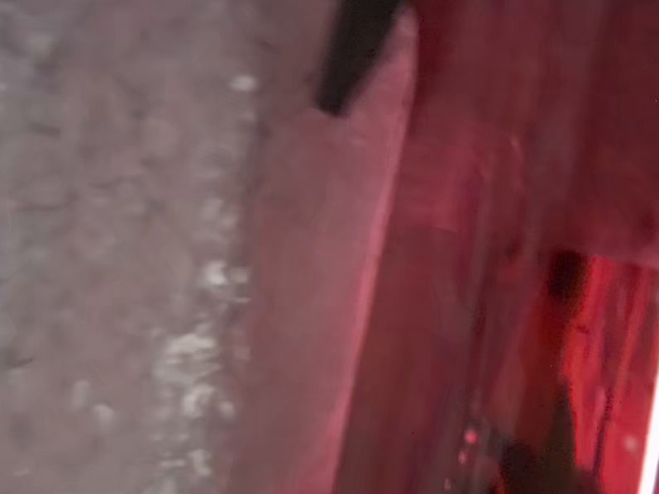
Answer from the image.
Please report the distance between the lens and pixel x=130, y=5. Tell me briefly.
Answer:
Estimated at 9.3 cm.
Less than 4 cm between the lens and pixel x=136, y=437?
Answer:
nope
Under 7 cm from the camera, pixel x=164, y=373?
Answer:
nope
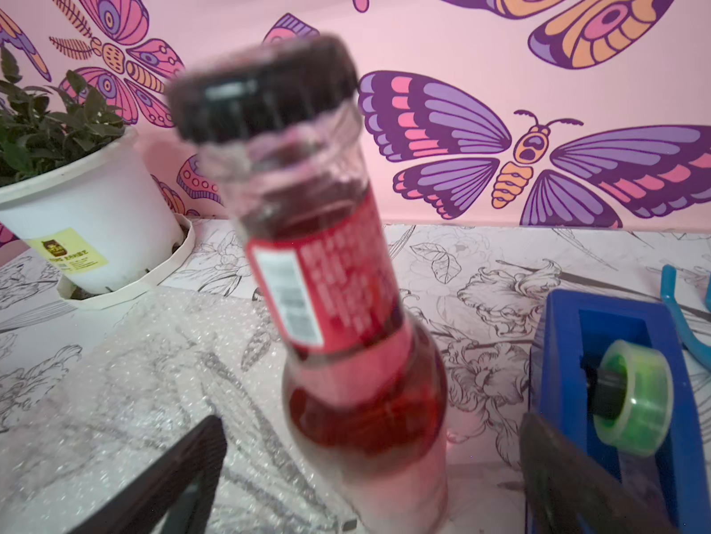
Please report the distance between the lens and pixel x=529, y=188. Tell me briefly.
Answer:
Estimated at 32.2 cm.
Less than 60 cm between the lens and pixel x=112, y=440?
Answer:
yep
Under 9.1 cm from the camera, pixel x=493, y=384?
Answer:
nope
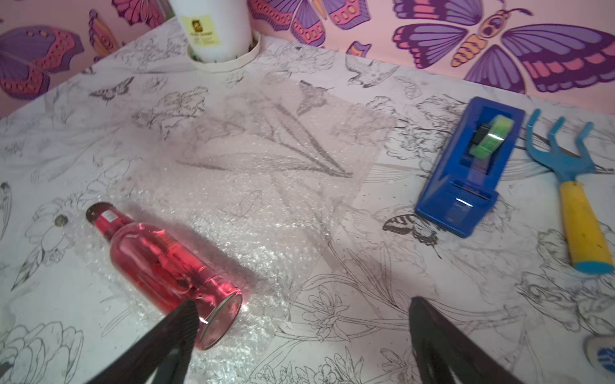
Please report the distance between the lens and pixel x=364, y=66. Tell me briefly.
Answer:
Estimated at 43.8 cm.
Less than 50 cm between the lens and pixel x=401, y=253?
Answer:
yep
Under 50 cm from the camera, pixel x=161, y=247?
Answer:
yep
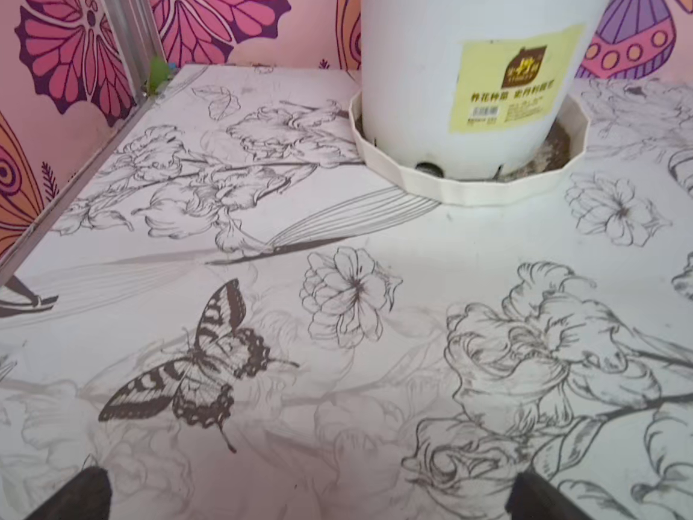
Please report the distance between the lens and pixel x=692, y=12. Tell me briefly.
Answer:
Estimated at 36.7 cm.
Less than 96 cm between the lens and pixel x=113, y=92?
Answer:
yep
Under 60 cm from the camera, pixel x=357, y=201?
Answer:
yep
